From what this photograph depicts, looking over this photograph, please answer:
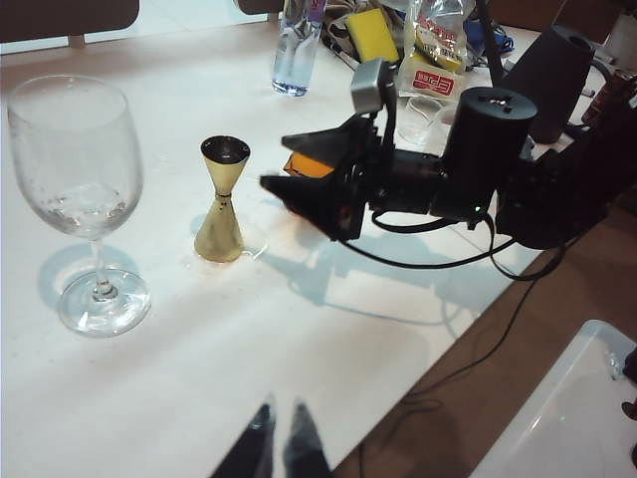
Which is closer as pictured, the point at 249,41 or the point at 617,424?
the point at 617,424

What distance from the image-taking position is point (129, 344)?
0.384m

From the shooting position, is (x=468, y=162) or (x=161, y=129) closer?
(x=468, y=162)

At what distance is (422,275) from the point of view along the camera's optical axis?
0.522m

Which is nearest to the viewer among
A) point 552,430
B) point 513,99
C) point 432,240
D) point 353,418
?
point 513,99

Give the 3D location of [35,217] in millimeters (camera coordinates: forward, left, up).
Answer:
(453, 291, 23)

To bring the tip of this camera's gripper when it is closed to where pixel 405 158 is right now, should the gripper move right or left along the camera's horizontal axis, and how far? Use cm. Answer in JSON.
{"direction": "right", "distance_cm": 7.7}

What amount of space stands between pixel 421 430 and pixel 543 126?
30.97 inches

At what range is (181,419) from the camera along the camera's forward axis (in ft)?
1.152

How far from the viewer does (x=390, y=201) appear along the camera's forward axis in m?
0.394

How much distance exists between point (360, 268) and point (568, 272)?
1.537 metres

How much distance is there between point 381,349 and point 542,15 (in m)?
1.301

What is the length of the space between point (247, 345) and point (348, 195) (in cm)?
16.4

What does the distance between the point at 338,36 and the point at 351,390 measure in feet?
2.332

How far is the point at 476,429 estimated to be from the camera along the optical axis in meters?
1.197

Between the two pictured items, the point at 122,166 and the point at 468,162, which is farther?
the point at 468,162

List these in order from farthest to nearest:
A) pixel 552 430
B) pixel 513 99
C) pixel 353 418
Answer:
1. pixel 552 430
2. pixel 353 418
3. pixel 513 99

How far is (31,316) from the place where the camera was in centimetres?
38.0

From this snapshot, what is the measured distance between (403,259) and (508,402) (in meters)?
0.957

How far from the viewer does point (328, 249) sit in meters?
0.518

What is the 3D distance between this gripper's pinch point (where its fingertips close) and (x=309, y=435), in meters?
0.294

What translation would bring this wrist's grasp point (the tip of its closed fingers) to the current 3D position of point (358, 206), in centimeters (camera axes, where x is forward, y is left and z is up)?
(27.3, -3.5, 6.5)

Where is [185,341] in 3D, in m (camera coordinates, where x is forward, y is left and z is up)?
(0.397, 0.124, -0.088)

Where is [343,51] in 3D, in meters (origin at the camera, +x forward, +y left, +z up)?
(0.881, -0.033, 0.368)

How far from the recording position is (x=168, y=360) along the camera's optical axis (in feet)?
1.252

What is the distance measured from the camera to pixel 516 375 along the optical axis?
1349mm

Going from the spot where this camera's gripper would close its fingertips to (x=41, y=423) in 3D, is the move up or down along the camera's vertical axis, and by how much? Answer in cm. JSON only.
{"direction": "down", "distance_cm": 9.4}
